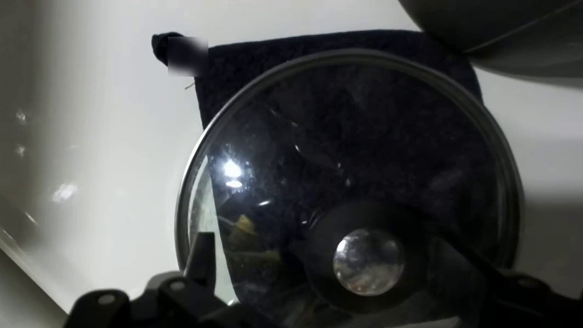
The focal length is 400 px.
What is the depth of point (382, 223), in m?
0.165
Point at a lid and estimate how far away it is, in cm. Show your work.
Location: (353, 151)
Opposite edges: (179, 198), (519, 182)
Apparent span = sqrt((519 - 179)^2 + (198 - 182)^2) = 340 px
True span ≈ 18.7 cm
Distance = focal length * true span / apparent span = 400 * 18.7 / 340 = 22.0 cm
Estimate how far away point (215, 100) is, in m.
0.216
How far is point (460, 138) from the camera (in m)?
0.216
